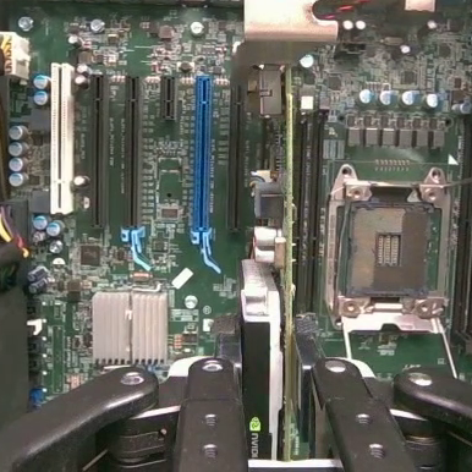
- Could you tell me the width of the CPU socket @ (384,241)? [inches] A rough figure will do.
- 3 in.
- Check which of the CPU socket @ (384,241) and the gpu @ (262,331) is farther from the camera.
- The CPU socket.
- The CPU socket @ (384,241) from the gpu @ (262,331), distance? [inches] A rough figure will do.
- 7 in.
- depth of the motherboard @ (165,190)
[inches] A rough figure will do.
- 11 in.
